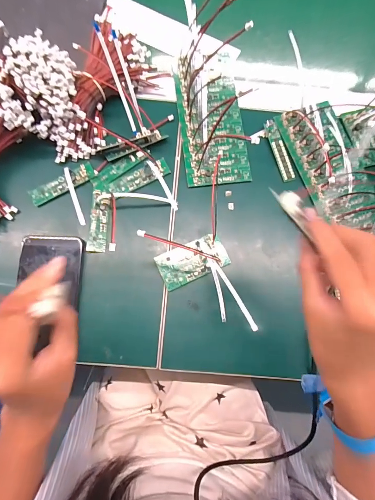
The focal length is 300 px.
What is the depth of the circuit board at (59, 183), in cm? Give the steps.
Opposite edges: (32, 199), (93, 168)
True span ≈ 8.7 cm
Span in pixels = √((93 − 32)² + (199 − 168)²) = 68 px
Distance from the camera = focal length × true span / span in pixels = 300 × 8.7 / 68 = 38.4 cm
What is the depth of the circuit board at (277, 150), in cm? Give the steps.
Opposite edges: (267, 120), (290, 181)
True span ≈ 8.7 cm
Span in pixels = √((290 − 267)² + (181 − 120)²) = 65 px
Distance from the camera = focal length × true span / span in pixels = 300 × 8.7 / 65 = 40.2 cm
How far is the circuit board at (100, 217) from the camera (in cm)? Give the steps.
Opposite edges: (99, 190), (91, 252)
True span ≈ 7.7 cm
Span in pixels = √((99 − 91)² + (252 − 190)²) = 63 px
Distance from the camera = focal length × true span / span in pixels = 300 × 7.7 / 63 = 36.7 cm
